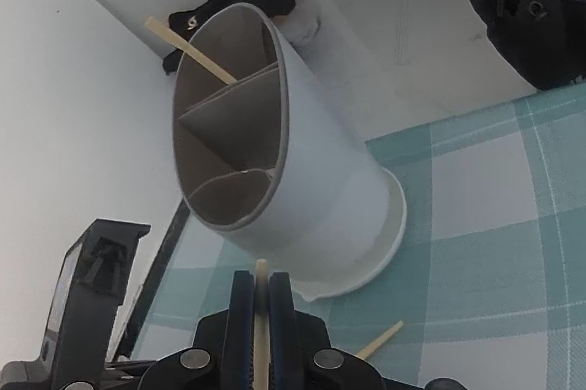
true width of the white divided holder located at (x=274, y=172): 101 mm
